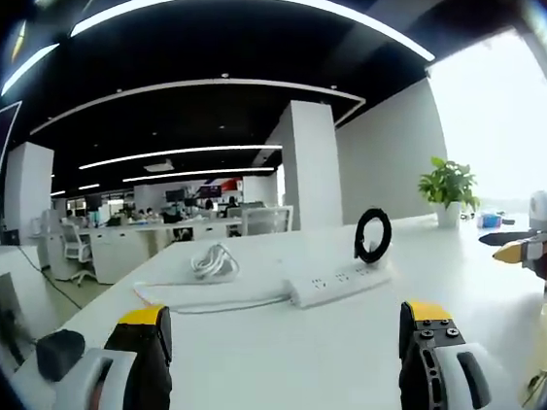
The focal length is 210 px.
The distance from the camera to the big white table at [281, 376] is 13.5 cm.
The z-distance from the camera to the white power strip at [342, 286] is 29.7 cm.
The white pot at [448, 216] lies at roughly 72.6 cm from the camera.
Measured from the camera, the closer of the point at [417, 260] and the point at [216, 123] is the point at [417, 260].
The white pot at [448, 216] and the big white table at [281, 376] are 103.0 cm apart.
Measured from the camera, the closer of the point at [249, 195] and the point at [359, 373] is the point at [359, 373].
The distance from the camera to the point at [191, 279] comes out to 41.4 cm.
